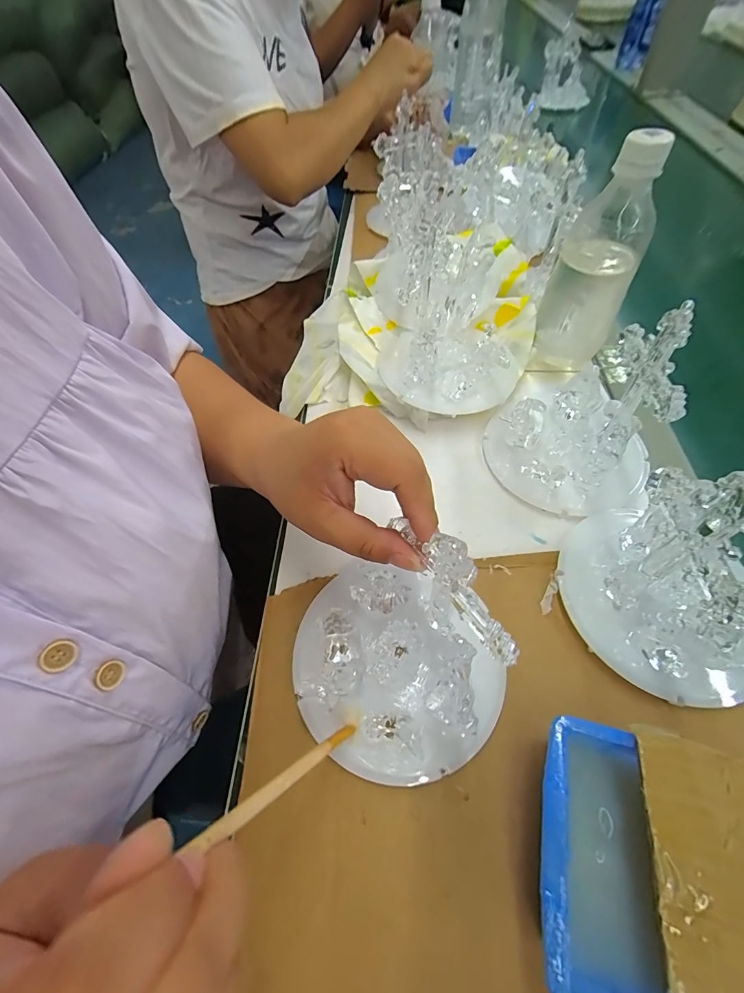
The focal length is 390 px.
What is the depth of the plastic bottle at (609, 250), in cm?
33.5
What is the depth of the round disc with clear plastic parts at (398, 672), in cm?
23.5
